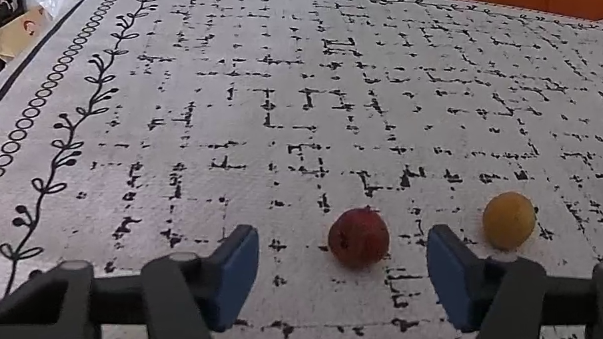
Is the yellow-brown fruit at (509, 220) the wrong answer to 'which is more to the right in this image, the yellow-brown fruit at (509, 220) or the small red fruit at (359, 238)?'
A. yes
B. no
Answer: B.
Moving the yellow-brown fruit at (509, 220) only sideways to close the gap with the small red fruit at (359, 238), does it go right or left?
A. right
B. left
Answer: B.
